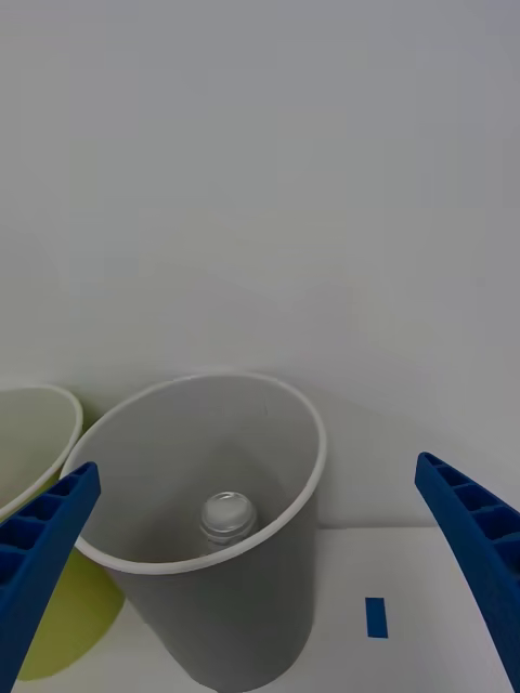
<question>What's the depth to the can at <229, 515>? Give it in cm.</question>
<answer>It's roughly 37.6 cm from the lens.</answer>
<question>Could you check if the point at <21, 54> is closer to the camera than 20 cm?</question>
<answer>No.</answer>
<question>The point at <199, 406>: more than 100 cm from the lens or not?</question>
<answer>No.</answer>
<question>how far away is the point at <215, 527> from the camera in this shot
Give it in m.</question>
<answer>Roughly 0.375 m from the viewpoint.</answer>
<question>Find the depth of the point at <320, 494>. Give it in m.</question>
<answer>The depth is 0.499 m.</answer>
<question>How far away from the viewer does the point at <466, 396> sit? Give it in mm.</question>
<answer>That's 410 mm.</answer>
